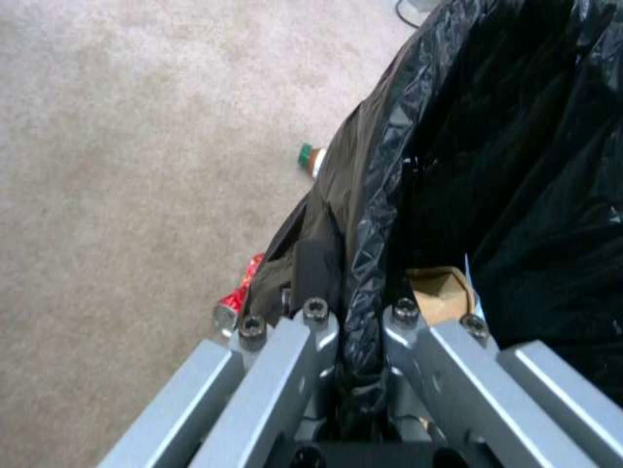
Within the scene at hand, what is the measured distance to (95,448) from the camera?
39.2cm

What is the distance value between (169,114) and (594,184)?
0.71m

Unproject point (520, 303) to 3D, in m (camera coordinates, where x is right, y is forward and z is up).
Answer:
(0.141, 0.212, -0.036)

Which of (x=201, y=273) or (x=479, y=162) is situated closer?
(x=479, y=162)

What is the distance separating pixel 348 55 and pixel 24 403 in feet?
3.25

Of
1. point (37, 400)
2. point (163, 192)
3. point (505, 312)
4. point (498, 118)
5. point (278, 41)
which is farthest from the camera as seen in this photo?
point (278, 41)

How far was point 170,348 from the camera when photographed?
18.50 inches

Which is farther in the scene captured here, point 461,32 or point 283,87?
point 283,87

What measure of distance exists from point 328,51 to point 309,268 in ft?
3.28

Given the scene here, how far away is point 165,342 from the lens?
471mm

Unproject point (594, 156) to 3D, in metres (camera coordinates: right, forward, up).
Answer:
(0.152, 0.168, 0.030)

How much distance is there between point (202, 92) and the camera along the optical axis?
2.449 feet

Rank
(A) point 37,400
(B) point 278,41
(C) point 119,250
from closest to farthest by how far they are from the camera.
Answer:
(A) point 37,400, (C) point 119,250, (B) point 278,41

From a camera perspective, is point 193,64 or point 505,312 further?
point 193,64

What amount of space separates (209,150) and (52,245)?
11.76 inches

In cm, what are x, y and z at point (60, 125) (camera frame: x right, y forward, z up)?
(-47.6, 59.7, 15.1)

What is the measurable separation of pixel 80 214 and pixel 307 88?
1.921 ft

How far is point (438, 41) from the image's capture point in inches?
3.67

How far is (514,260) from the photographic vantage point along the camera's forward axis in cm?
20.8

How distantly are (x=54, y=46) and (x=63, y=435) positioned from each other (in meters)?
0.63

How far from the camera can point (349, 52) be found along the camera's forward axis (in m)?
1.04

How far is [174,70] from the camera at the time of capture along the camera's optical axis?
75.6 cm

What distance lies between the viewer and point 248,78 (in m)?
0.82
